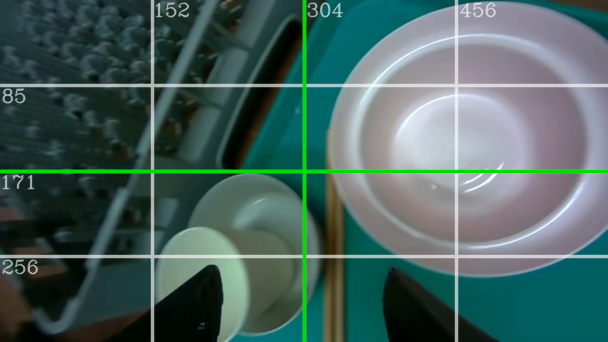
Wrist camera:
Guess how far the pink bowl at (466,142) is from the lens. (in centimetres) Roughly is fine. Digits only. 22
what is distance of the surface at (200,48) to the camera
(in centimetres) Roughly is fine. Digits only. 22
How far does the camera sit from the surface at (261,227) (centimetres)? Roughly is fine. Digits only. 29
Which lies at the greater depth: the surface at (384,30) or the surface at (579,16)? surface at (384,30)
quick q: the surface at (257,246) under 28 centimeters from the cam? Yes.
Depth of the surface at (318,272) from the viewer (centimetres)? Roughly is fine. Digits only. 25
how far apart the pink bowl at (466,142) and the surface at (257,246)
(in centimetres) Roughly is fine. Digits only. 17
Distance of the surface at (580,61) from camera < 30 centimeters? Yes.
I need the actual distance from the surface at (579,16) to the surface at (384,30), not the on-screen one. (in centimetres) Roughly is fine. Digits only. 13
